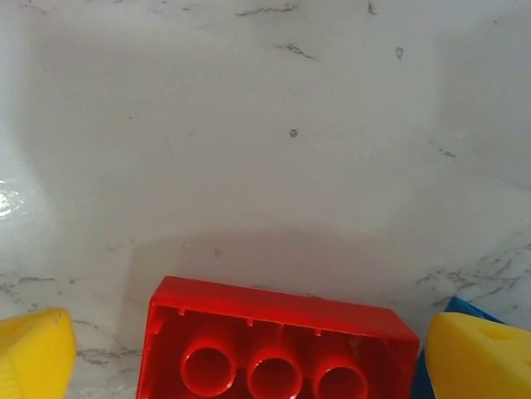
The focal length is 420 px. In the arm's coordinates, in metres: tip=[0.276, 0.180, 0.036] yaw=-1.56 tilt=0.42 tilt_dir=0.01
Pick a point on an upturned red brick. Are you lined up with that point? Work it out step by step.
Upturned red brick: pixel (276, 356)
Where the gripper would land: (251, 317)
Gap right in the picture ~ 0.005 m
Gap up in the picture ~ -0.007 m
Picture right, in the arm's axes = (cos(yaw), sin(yaw)) = (cos(-1.56), sin(-1.56)) = (0.011, -1.000)
Picture up, in the arm's axes = (-sin(yaw), cos(yaw)) = (1.000, 0.011)
Move = gap right * picture right + gap up * picture up = 0.005 * (0.011, -1.000) + (-0.007) * (1.000, 0.011) = (-0.007, -0.005) m
New position = tip + move = (0.276, 0.180) + (-0.007, -0.005) = (0.269, 0.175) m
Distance to move = sqrt((-0.007)**2 + (-0.005)**2) = 0.009 m
Lined up (within 0.02 m)? 0.009 < 0.02, so yes
